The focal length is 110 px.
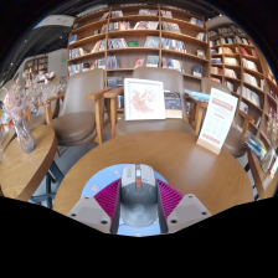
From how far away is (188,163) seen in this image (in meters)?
0.293

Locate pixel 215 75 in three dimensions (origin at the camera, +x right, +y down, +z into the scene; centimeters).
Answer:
(230.5, -192.1, 220.1)

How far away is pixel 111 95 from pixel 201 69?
193.4cm

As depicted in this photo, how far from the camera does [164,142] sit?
37.7 centimetres

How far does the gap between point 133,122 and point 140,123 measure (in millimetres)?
50

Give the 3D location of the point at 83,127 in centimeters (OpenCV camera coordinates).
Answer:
(-36.2, -7.5, 64.4)

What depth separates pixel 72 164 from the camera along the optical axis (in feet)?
3.028

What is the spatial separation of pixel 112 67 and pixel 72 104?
1.059 metres

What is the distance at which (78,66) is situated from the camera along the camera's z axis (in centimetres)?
141.2

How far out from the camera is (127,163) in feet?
0.949

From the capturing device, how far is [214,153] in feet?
1.077

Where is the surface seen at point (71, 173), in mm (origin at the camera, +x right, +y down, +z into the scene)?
(-182, 93, 240)

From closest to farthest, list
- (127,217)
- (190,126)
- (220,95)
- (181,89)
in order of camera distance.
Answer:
(127,217), (220,95), (190,126), (181,89)

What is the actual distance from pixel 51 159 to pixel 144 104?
2.101 feet

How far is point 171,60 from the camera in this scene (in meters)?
1.312

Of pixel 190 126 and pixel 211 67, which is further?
pixel 211 67

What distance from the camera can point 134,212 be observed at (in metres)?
0.119

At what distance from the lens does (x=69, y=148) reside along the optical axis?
112.0 centimetres

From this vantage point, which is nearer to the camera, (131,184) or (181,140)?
(131,184)

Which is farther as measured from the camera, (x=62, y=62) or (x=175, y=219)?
(x=62, y=62)

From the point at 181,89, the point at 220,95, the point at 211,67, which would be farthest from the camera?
the point at 211,67

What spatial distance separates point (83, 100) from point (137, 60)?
1.305 metres

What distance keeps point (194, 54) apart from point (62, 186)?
236.6cm
